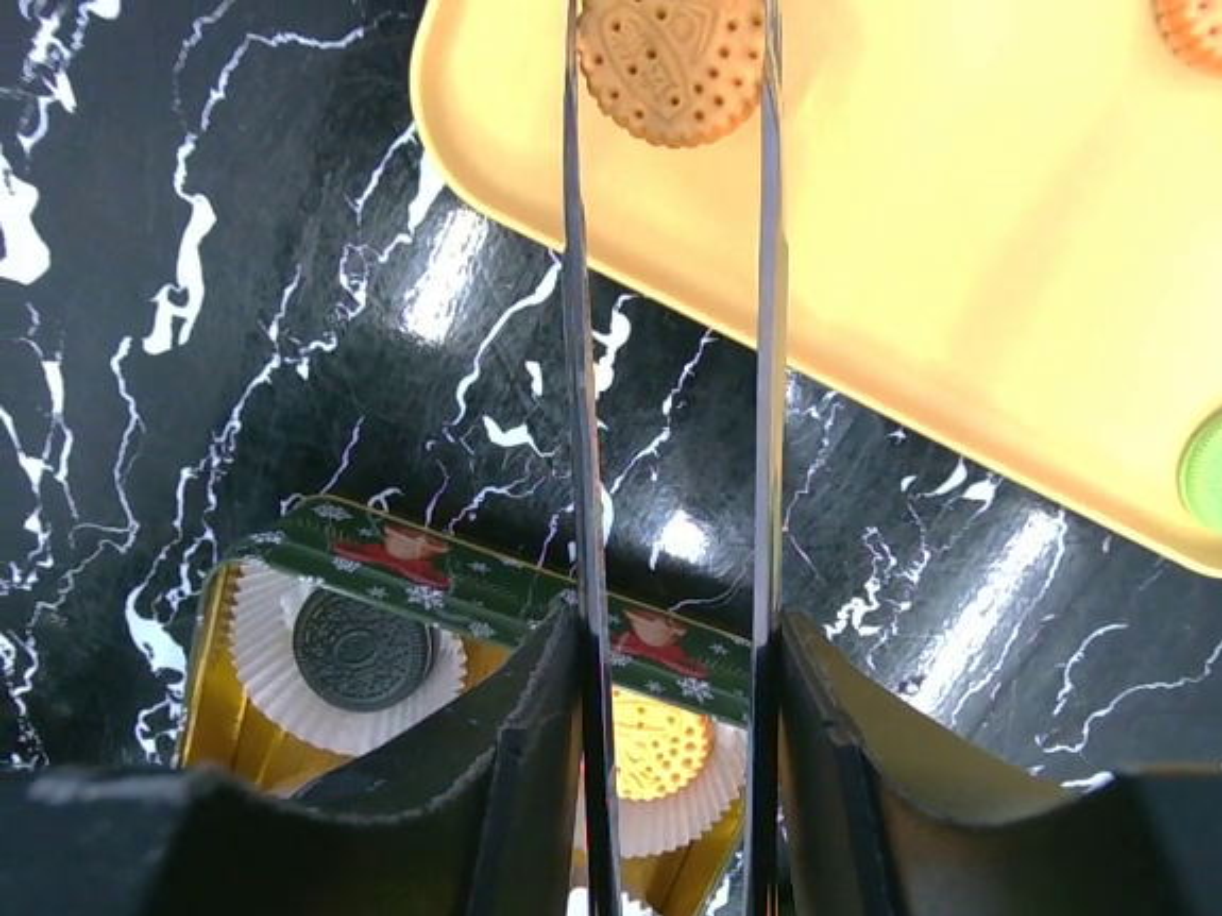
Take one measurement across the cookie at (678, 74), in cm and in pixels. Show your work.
Actual size: about 4.3 cm
Opposite edges: (583, 74), (759, 74)
Size in the image = 759 - 583 = 176 px
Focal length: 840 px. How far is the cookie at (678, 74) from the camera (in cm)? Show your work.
Distance from the camera = focal length * actual size / size in the image = 840 * 4.3 / 176 = 20.5 cm
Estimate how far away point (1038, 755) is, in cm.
29.9
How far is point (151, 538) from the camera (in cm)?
27.9
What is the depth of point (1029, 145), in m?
0.232
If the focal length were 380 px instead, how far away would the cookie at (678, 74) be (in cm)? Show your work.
Distance from the camera = focal length * actual size / size in the image = 380 * 4.3 / 176 = 9.3 cm
